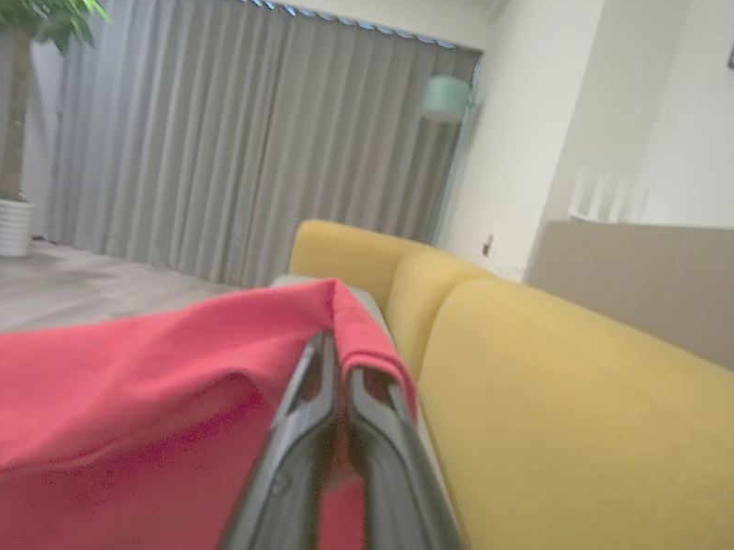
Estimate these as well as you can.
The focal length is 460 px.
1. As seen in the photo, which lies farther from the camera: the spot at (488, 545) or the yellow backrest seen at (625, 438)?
spot at (488, 545)
